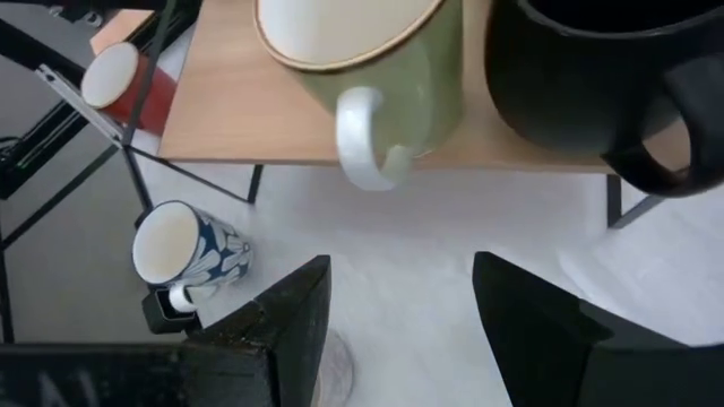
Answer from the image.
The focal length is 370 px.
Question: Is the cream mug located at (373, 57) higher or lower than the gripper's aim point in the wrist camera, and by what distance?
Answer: 6.0 cm up

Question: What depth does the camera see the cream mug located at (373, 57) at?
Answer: 13.9 cm

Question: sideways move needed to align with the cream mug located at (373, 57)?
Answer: 0.7 cm to the left

